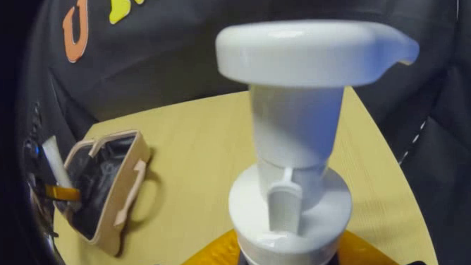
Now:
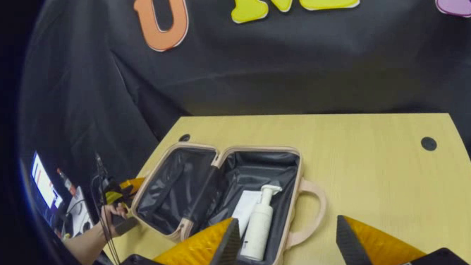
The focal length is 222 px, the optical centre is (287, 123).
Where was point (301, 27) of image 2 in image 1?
[153, 14]
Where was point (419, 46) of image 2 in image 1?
[269, 3]
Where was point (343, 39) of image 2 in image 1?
[189, 16]
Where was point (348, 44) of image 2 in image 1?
[195, 19]
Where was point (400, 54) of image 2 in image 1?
[248, 16]
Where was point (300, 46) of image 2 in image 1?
[156, 32]
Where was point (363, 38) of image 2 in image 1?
[207, 9]
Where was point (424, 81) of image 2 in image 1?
hidden
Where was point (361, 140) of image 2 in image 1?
[225, 118]
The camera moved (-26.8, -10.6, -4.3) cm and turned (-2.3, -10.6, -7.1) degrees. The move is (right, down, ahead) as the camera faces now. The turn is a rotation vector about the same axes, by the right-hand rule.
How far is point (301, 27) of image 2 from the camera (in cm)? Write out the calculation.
Same point in image 1: (153, 14)
Lens distortion: too large to triangulate
Depth ≈ 54.1 cm
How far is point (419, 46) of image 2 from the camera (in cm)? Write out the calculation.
Same point in image 1: (269, 3)
Lens distortion: too large to triangulate
Depth ≈ 47.4 cm
